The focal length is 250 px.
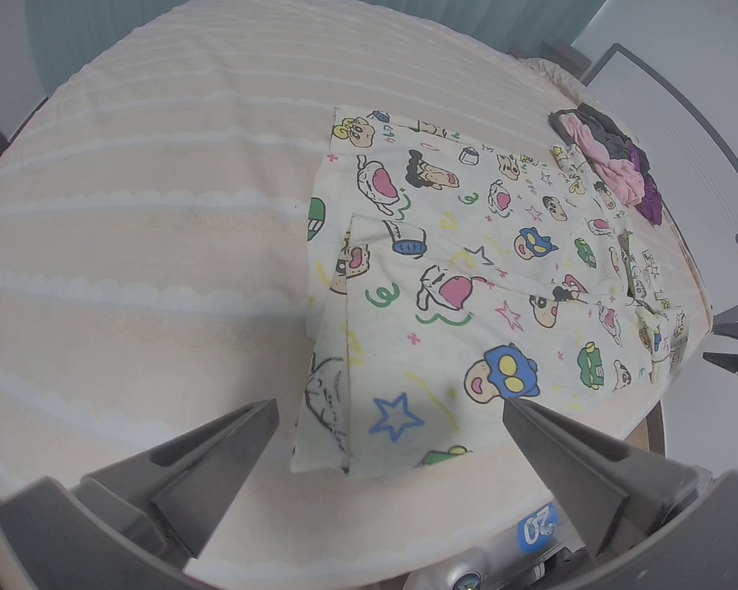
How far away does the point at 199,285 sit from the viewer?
0.13 meters

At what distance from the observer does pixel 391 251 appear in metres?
0.15

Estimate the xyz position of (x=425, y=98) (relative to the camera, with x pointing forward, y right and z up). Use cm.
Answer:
(28.8, 7.7, 28.2)

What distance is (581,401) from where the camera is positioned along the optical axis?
0.519 feet

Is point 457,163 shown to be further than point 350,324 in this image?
Yes

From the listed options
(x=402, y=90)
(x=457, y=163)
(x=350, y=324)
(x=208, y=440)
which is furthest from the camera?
(x=402, y=90)

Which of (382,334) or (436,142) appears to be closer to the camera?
(382,334)

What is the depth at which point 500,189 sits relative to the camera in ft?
0.79

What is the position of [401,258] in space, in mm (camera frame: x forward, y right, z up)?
(152, 20, 23)

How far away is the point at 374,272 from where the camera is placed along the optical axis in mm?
151

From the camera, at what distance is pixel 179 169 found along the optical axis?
0.16 m

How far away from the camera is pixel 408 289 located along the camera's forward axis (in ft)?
0.49

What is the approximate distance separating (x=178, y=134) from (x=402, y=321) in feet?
0.85

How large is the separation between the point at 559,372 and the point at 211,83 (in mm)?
466

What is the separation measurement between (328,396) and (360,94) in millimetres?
326

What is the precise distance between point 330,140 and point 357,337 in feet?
0.60

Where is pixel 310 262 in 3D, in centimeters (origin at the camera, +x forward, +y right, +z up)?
(15.4, -3.7, 2.0)

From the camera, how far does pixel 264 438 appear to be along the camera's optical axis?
0.09 metres

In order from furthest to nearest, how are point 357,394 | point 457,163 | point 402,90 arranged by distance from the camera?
1. point 402,90
2. point 457,163
3. point 357,394

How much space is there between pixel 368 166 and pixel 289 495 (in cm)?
22.7

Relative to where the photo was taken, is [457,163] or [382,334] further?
[457,163]

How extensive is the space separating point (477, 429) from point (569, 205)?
333 mm

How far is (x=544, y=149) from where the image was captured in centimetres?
33.8
